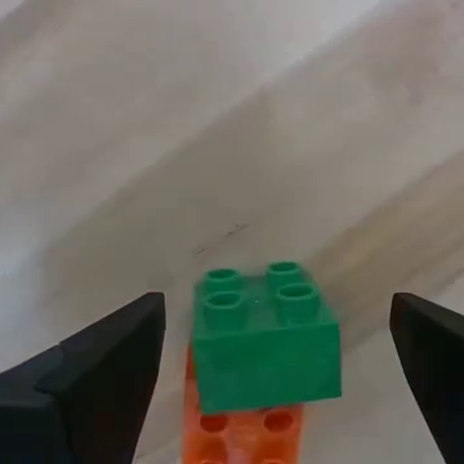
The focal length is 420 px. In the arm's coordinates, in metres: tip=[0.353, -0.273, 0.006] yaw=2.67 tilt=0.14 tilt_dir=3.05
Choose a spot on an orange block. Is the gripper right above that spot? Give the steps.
Orange block: pixel (239, 424)
Spot straight below the gripper: (280, 309)
Offset right in the picture ≈ -0.013 m
Offset up in the picture ≈ -0.021 m
Picture right, in the arm's axes = (cos(yaw), sin(yaw)) = (cos(2.67), sin(2.67)) = (-0.891, 0.454)
Picture up, in the arm's axes = (-sin(yaw), cos(yaw)) = (-0.454, -0.891)
Move = offset right × picture right + offset up × picture up = -0.013 × (-0.891, 0.454) + (-0.021) × (-0.454, -0.891) = (0.021, 0.013) m
Target = tip + move = (0.353, -0.273) + (0.021, 0.013) = (0.374, -0.260) m
Length of the move = √(0.021² + 0.013²) = 0.025 m
Lined up (within 0.02 m)? 0.025 ≥ 0.02, so no
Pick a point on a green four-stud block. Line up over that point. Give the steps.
Green four-stud block: pixel (263, 342)
Spot straight below the gripper: (280, 309)
Offset right in the picture ≈ -0.008 m
Offset up in the picture ≈ 0.005 m (measured in the arm's xy plane; from this camera angle, the point appears below the landing spot)
Picture right, in the arm's axes = (cos(yaw), sin(yaw)) = (cos(2.67), sin(2.67)) = (-0.891, 0.454)
Picture up, in the arm's axes = (-sin(yaw), cos(yaw)) = (-0.454, -0.891)
Move = offset right × picture right + offset up × picture up = -0.008 × (-0.891, 0.454) + 0.005 × (-0.454, -0.891) = (0.005, -0.008) m
Target = tip + move = (0.353, -0.273) + (0.005, -0.008) = (0.358, -0.281) m
Length of the move = √(0.005² + (-0.008)²) = 0.009 m
Lined up before moving (within 0.02 m)? 0.009 < 0.02, so yes
